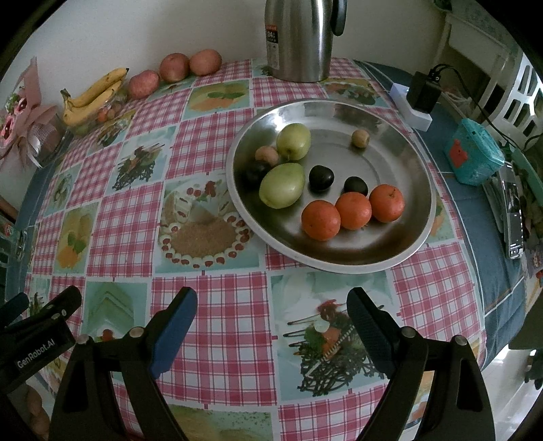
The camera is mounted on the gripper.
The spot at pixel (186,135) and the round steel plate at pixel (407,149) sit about 309mm from each other.
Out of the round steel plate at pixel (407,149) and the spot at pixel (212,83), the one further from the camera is the spot at pixel (212,83).
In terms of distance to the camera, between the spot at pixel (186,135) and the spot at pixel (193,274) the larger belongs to the spot at pixel (186,135).
